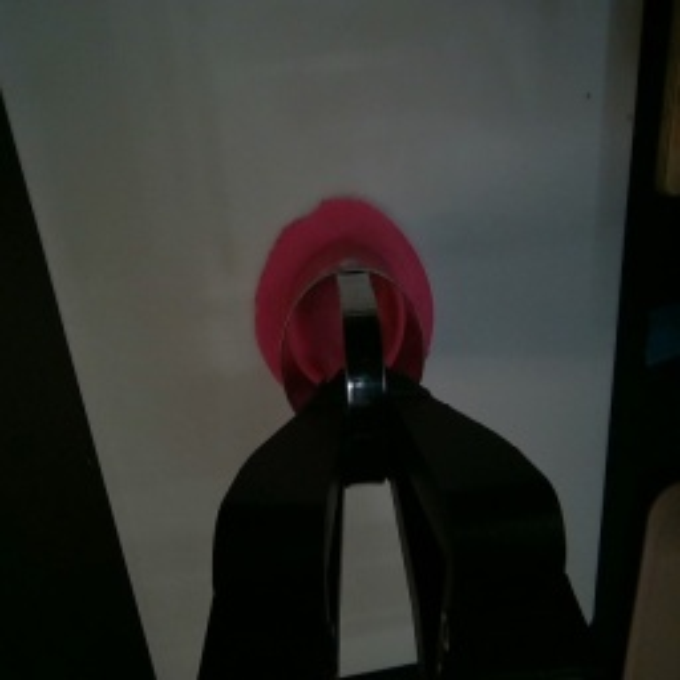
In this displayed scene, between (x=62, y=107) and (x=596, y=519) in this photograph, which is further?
(x=596, y=519)

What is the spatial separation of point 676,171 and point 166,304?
0.241 metres

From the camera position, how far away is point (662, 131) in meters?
0.191

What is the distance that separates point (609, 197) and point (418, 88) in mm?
104

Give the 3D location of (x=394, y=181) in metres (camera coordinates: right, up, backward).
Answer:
(0.025, 0.054, -0.191)

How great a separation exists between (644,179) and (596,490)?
5.24 inches

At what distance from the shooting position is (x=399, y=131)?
0.186 meters

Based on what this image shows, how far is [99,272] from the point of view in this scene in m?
0.189

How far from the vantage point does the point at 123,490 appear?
218mm

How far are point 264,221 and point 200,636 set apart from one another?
189mm

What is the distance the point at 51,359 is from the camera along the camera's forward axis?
0.649 feet

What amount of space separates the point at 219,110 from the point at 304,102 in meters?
0.036

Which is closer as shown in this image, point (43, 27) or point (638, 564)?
point (43, 27)

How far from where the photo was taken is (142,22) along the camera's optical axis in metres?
0.166

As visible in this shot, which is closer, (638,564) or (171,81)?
(171,81)

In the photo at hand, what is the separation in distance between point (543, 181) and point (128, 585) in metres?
0.273

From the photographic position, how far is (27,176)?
0.176m

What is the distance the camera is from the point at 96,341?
19.7cm

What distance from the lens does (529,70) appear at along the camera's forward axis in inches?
7.25

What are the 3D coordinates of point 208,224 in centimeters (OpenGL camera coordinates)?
(-6.0, 3.9, -18.8)

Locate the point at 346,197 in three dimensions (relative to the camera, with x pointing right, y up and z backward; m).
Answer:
(0.003, 0.049, -0.191)
